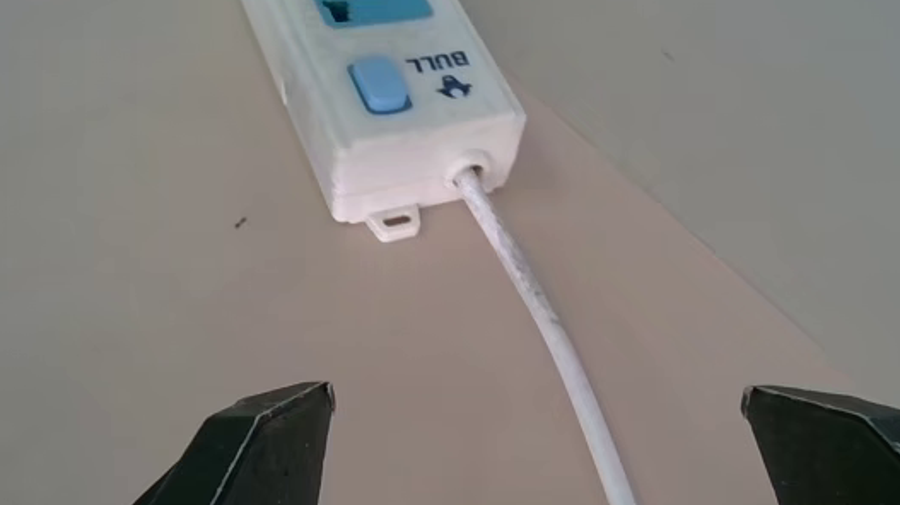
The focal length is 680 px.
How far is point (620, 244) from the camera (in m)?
0.236
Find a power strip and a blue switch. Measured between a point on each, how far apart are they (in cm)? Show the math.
Power strip: pixel (400, 101), depth ≈ 18.6 cm
Blue switch: pixel (378, 75), depth ≈ 18.8 cm
Gap across the image ≈ 1.0 cm
Depth gap = 18.8 - 18.6 = 0.2 cm
Distance = √(gap across the image² + depth gap²) = √(1.0² + 0.2²) = 1.0 cm
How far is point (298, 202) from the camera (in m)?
0.222
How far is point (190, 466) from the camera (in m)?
0.069
